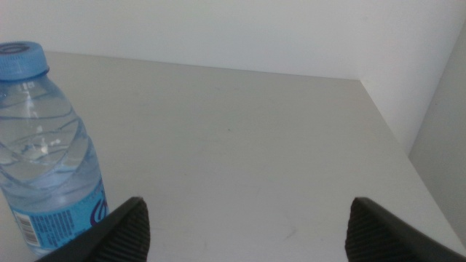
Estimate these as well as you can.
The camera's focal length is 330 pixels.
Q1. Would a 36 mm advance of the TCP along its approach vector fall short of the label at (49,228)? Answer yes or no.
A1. Yes

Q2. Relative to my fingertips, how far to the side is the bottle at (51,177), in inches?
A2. About 4.7 in to the left, I think.

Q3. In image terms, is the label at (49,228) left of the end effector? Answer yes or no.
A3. Yes

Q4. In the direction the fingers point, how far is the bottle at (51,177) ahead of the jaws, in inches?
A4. Around 3.3 in forward.

